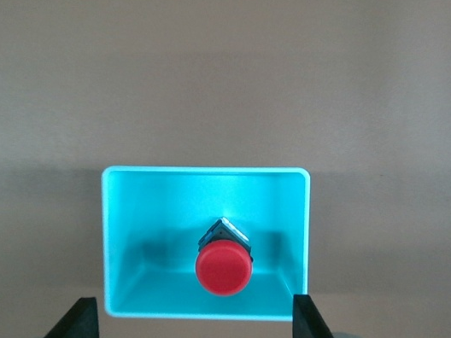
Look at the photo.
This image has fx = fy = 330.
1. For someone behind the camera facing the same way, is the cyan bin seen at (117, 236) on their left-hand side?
yes
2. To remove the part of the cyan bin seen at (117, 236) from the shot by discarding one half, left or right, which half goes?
left
